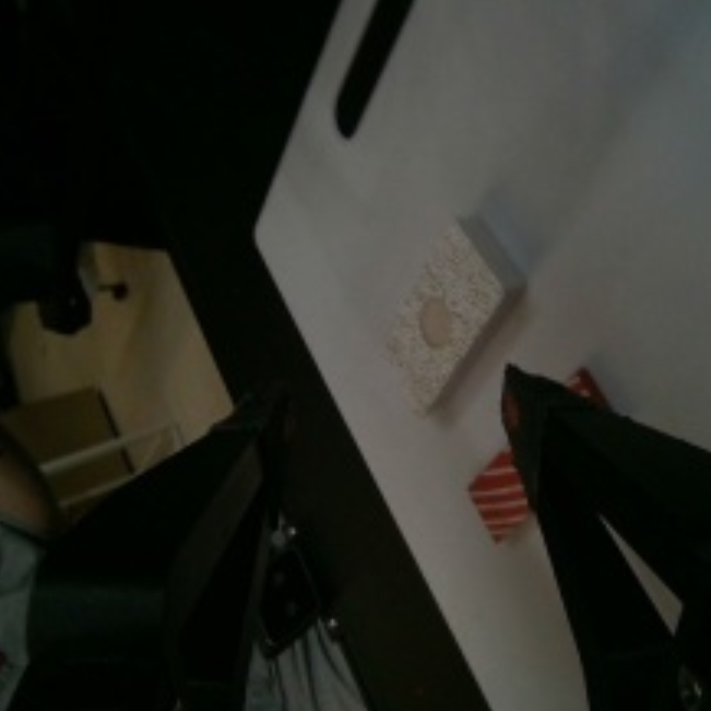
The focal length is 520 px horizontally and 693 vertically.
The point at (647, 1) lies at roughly 19.1cm from the camera.
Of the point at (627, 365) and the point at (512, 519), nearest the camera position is the point at (627, 365).
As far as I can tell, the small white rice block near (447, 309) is 25.1cm from the camera.
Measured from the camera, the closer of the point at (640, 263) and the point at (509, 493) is the point at (640, 263).
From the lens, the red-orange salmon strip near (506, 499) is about 25.7cm away.
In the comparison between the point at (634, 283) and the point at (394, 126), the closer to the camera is the point at (634, 283).
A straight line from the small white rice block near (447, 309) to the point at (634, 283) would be 8.3cm long.
